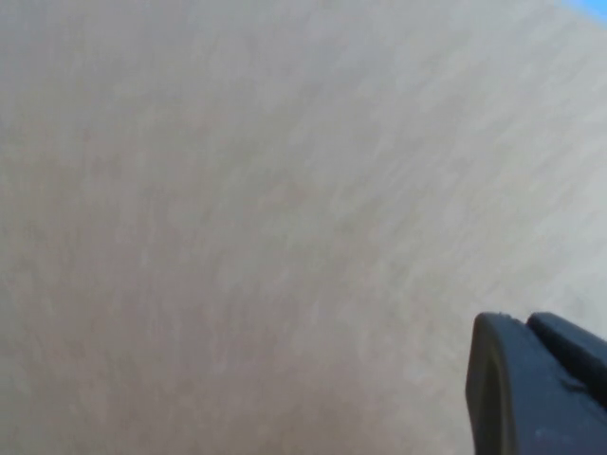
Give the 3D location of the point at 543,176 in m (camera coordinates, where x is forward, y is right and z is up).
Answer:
(0.368, 0.151, 0.036)

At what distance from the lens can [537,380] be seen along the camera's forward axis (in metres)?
0.090

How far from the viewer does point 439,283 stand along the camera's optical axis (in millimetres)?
318

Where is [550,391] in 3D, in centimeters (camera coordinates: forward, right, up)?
(8.7, 3.7, -2.4)

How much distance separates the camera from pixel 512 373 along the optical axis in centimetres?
9.2

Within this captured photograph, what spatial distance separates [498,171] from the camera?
14.34 inches

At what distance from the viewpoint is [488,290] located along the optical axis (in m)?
0.322

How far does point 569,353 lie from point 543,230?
0.267m

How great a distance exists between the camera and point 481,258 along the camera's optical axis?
330 millimetres

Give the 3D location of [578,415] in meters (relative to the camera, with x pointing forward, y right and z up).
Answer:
(0.081, 0.038, -0.026)

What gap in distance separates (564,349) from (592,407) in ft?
0.052

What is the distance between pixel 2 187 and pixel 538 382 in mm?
292

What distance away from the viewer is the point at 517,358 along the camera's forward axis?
3.80 inches

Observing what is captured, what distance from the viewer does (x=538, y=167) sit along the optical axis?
1.217 feet

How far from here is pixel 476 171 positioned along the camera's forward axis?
36.1 cm

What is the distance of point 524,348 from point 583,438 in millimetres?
25
